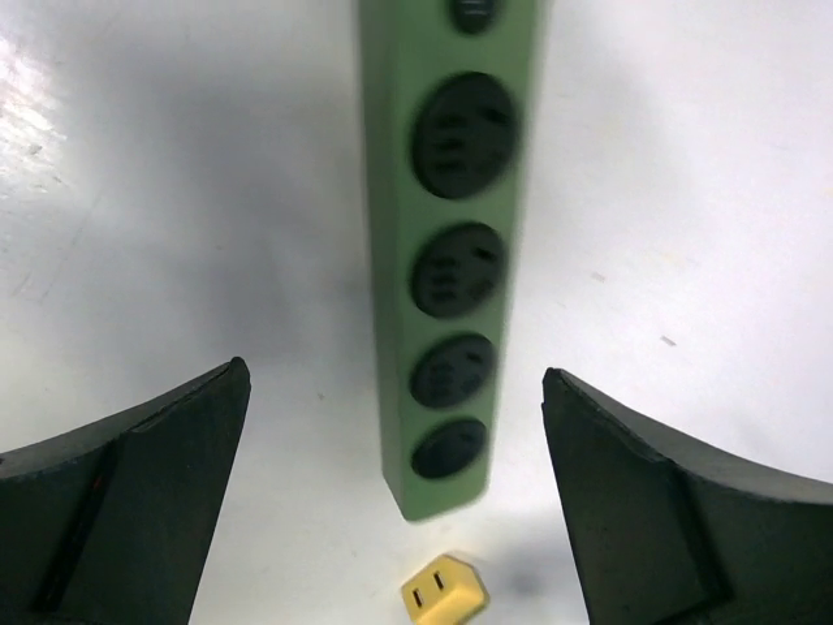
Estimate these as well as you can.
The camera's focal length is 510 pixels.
How far the fingers are from the yellow plug located at column 447, row 593?
A. 470 millimetres B. 224 millimetres C. 2069 millimetres D. 986 millimetres

B

How far is the fingertip position from the green power strip located at column 447, row 64?
A. 34 millimetres B. 87 millimetres C. 55 millimetres D. 21 millimetres

B

